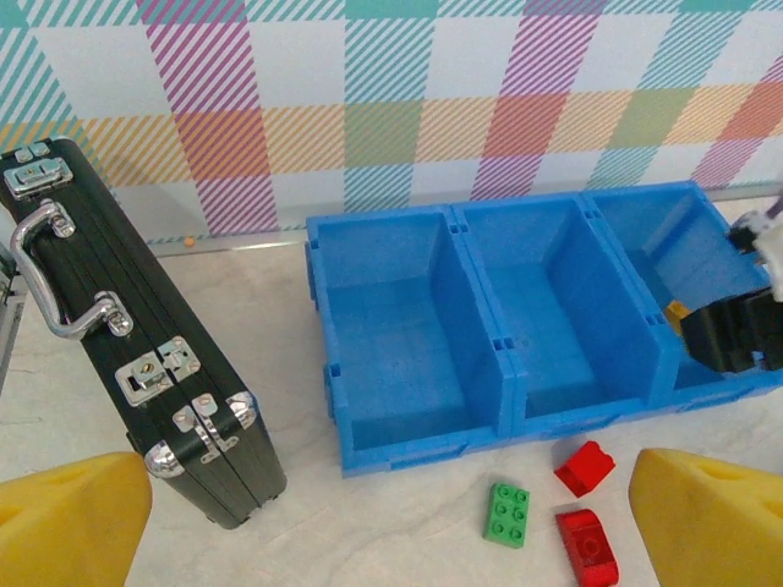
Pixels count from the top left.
> When the black case @ (x=189, y=412) is dragged toward the photo's centre, which side of it trails, left or right?
Left
> If the camera image were accidentally flipped horizontally once, which side of the gripper would the small green lego @ (x=507, y=516) be on, left or right?
Left
